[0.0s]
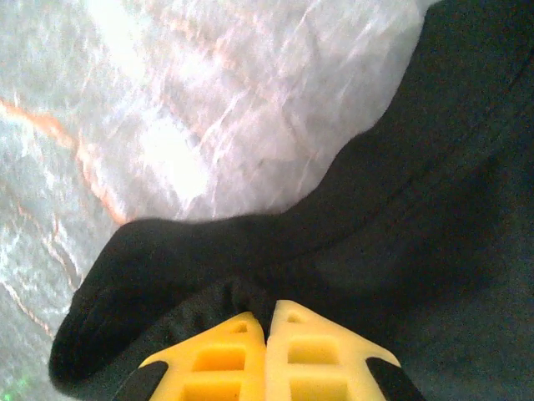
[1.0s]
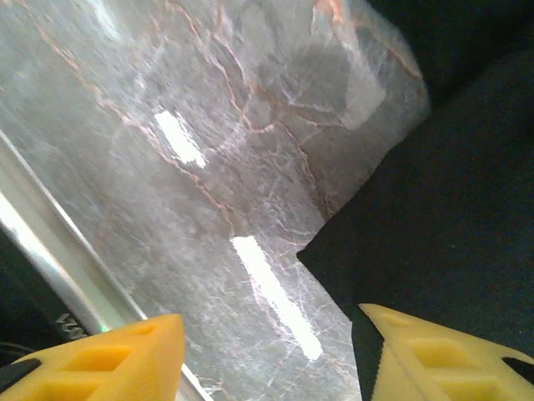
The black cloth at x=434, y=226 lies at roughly 109 mm from the camera.
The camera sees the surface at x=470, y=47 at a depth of 96 mm.
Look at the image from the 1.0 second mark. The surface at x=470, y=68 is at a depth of 98 mm.
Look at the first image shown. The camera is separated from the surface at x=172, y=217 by 120 mm.
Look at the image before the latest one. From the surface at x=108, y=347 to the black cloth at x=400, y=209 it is 122 mm.
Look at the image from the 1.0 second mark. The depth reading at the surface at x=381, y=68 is 101 mm.
